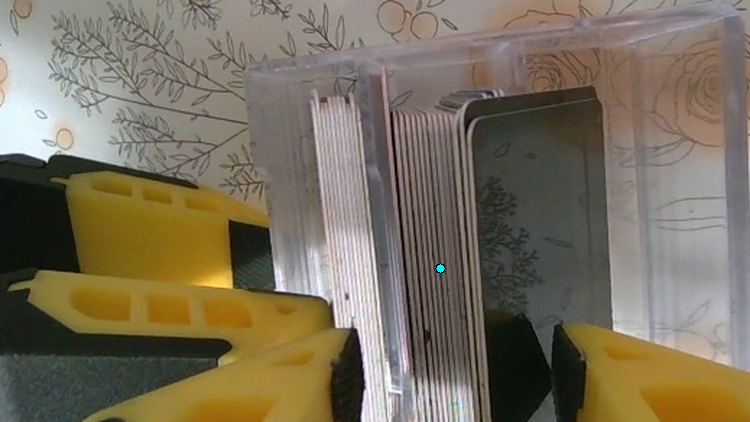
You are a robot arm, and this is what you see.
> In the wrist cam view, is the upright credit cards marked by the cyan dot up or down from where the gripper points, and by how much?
16 mm up
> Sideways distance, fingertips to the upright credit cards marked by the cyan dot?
3 mm to the left
